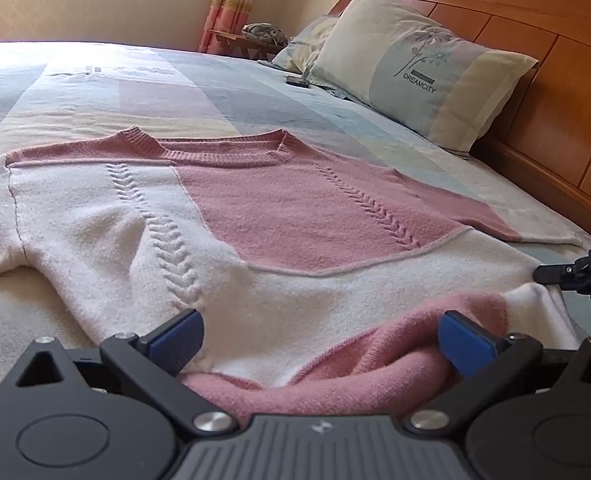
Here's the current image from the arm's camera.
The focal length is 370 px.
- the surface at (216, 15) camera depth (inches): 79.7
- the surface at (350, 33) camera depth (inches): 40.9
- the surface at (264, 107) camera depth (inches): 27.0
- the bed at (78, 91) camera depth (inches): 20.0
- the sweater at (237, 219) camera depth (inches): 12.4
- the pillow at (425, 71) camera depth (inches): 34.0
